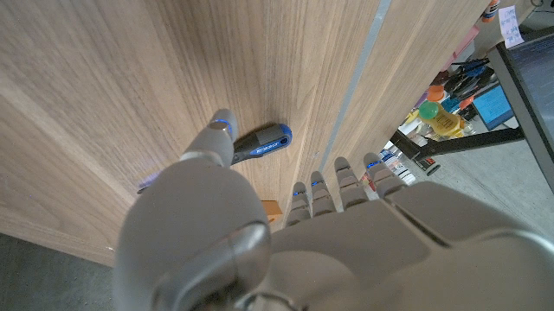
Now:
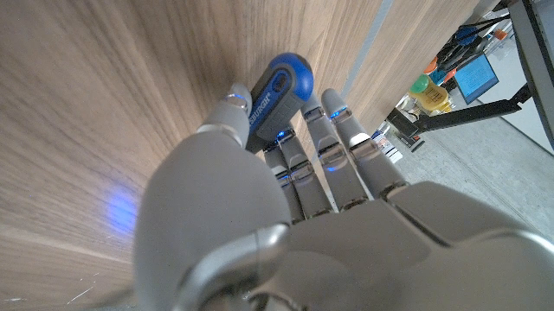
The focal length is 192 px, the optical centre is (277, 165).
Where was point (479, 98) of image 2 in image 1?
[506, 124]
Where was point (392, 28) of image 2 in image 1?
[370, 78]
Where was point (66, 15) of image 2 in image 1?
[186, 93]
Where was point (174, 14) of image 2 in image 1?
[229, 87]
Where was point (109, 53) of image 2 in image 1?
[198, 106]
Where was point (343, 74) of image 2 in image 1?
[335, 109]
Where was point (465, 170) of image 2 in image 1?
[490, 198]
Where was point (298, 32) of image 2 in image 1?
[296, 88]
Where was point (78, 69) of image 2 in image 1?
[184, 113]
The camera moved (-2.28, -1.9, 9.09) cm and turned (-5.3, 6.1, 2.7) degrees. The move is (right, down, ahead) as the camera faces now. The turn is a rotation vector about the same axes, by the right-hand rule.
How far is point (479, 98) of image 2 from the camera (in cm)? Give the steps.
Match in image 1: (506, 124)
Lens distortion: small, but non-square pixels can throw off triangulation
Depth by eye ≈ 158.1 cm
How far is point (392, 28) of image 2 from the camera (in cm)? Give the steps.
Match in image 1: (370, 78)
Lens distortion: small, but non-square pixels can throw off triangulation
Depth by eye ≈ 22.7 cm
